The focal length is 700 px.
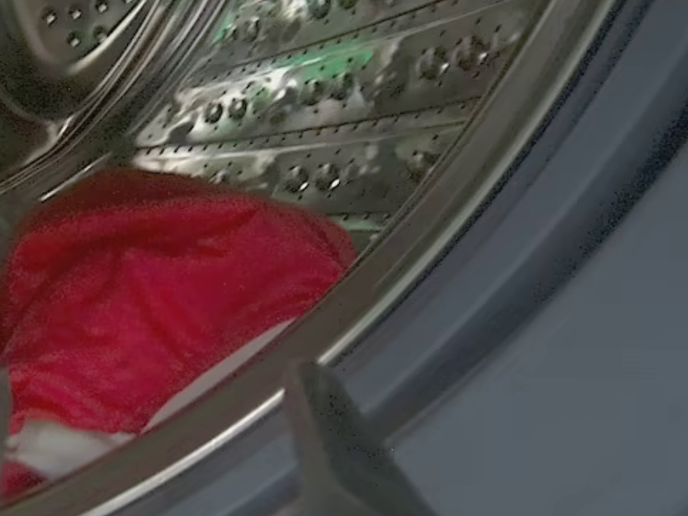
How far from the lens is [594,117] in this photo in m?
0.191

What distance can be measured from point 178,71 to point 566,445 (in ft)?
1.135

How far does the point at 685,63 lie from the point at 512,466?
0.317ft

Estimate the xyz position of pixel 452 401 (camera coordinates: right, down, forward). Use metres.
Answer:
(0.027, 0.037, 0.190)

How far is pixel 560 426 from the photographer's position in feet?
0.585

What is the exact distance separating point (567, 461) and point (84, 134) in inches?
14.52

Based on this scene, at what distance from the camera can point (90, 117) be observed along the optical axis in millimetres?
443

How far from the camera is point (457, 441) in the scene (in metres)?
0.185

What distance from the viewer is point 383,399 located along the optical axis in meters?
0.191

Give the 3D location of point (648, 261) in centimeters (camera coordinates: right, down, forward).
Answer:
(6.6, 0.2, 17.9)

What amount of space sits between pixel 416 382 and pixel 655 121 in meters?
0.080

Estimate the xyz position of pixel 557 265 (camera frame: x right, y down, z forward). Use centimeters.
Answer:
(5.0, 0.3, 19.0)

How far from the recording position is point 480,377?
190mm

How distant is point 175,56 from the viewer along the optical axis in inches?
17.37

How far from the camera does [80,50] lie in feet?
1.386

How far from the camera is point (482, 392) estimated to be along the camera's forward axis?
0.618ft

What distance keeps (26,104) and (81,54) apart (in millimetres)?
47
